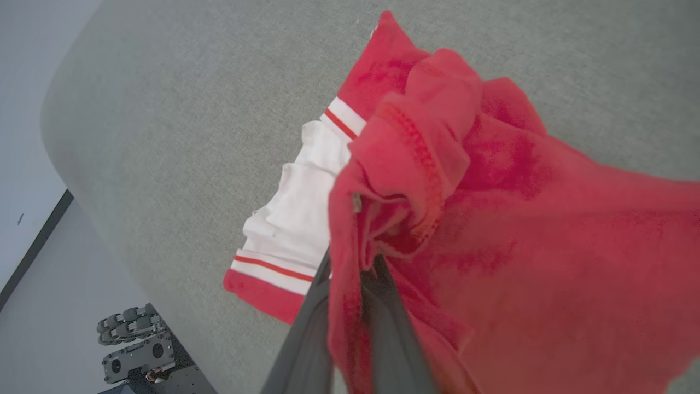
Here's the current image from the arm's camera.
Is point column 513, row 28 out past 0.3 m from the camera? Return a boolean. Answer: False
